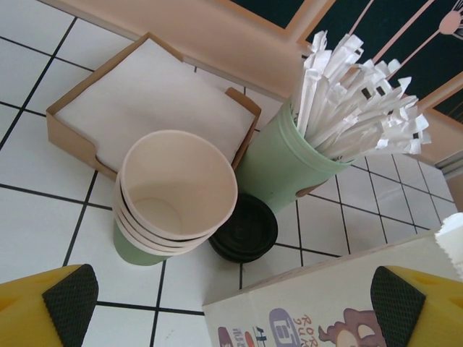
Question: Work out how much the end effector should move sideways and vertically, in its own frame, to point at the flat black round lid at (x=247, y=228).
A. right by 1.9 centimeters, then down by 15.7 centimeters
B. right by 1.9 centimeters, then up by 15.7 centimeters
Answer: A

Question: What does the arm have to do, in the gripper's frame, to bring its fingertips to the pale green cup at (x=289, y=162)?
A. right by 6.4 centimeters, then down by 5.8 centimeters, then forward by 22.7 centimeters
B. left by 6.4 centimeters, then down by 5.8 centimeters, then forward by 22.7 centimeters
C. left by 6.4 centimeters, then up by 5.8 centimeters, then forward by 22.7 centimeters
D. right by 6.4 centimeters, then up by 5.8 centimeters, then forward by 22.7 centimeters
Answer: A

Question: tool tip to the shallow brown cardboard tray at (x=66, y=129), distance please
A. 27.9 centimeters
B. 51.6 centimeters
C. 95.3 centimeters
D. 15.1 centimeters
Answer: A

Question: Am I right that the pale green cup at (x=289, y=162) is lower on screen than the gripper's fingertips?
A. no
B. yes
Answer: A

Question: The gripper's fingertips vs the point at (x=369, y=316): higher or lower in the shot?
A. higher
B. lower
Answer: A

